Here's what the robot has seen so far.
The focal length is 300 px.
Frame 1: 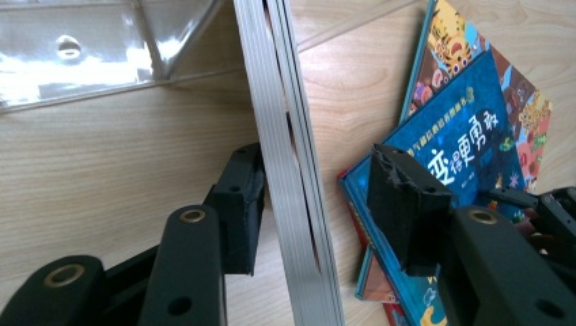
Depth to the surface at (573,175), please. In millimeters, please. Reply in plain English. Measured from the camera, the surface at (573,175) is 474 millimetres away.
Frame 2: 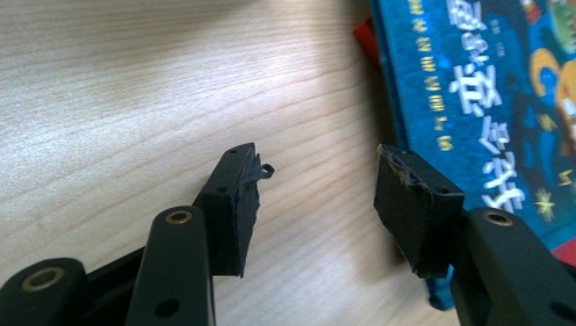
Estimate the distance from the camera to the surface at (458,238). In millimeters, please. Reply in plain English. Measured from the camera, the surface at (458,238) is 73 millimetres away.
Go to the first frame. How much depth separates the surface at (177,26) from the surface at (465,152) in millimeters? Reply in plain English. The difference in camera distance, the surface at (465,152) minus the surface at (177,26), is 101 millimetres.
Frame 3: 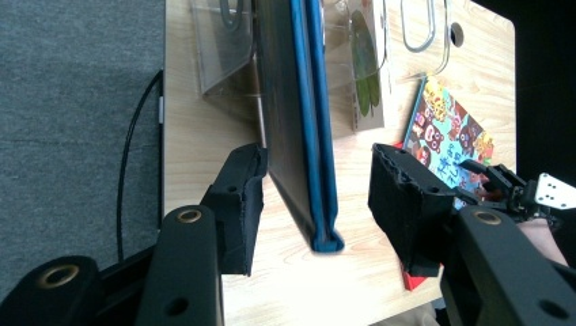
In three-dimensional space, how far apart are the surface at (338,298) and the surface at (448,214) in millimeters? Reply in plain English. A straight line from the surface at (338,298) to the surface at (448,214) would be 403 millimetres long.
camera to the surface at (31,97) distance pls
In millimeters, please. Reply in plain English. Looking through the camera, the surface at (31,97) is about 758 millimetres away.
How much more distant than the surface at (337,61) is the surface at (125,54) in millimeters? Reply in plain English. Subtracting the depth of the surface at (337,61) from that of the surface at (125,54) gives 501 millimetres.
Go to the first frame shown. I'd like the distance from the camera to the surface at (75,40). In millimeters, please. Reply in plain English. The camera sees the surface at (75,40) at a depth of 149 millimetres.
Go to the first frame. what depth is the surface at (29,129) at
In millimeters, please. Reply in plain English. The surface at (29,129) sits 143 millimetres from the camera.
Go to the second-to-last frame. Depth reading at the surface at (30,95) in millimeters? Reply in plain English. The surface at (30,95) appears at a camera distance of 88 millimetres.
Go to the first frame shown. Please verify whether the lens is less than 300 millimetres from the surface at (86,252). Yes
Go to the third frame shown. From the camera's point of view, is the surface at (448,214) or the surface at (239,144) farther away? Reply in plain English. Between the surface at (239,144) and the surface at (448,214), the greater distance from the camera belongs to the surface at (239,144).
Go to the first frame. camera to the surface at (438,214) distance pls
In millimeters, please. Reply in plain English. The surface at (438,214) lies at roughly 75 millimetres from the camera.
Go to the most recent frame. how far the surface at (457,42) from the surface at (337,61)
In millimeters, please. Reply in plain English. The segment joining the surface at (457,42) and the surface at (337,61) has a length of 378 millimetres.
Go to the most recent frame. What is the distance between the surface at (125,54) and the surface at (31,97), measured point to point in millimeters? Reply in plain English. The estimated distance from the surface at (31,97) to the surface at (125,54) is 263 millimetres.
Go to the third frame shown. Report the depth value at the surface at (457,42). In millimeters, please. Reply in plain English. The photo places the surface at (457,42) at a depth of 592 millimetres.
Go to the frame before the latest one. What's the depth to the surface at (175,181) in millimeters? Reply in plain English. The surface at (175,181) is at a depth of 104 millimetres.
